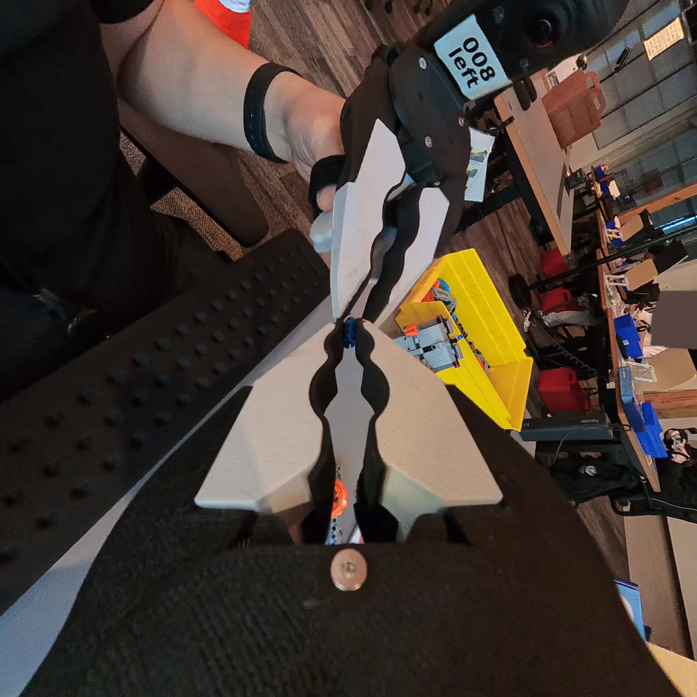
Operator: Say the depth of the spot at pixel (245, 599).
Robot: The spot at pixel (245, 599) sits about 4.7cm away.
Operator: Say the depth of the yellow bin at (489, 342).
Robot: The yellow bin at (489, 342) sits about 68.7cm away.
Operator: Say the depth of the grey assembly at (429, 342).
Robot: The grey assembly at (429, 342) sits about 42.6cm away.
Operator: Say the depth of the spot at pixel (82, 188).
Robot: The spot at pixel (82, 188) sits about 21.4cm away.
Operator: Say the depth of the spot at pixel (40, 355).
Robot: The spot at pixel (40, 355) sits about 22.9cm away.
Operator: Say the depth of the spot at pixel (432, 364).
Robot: The spot at pixel (432, 364) sits about 43.1cm away.
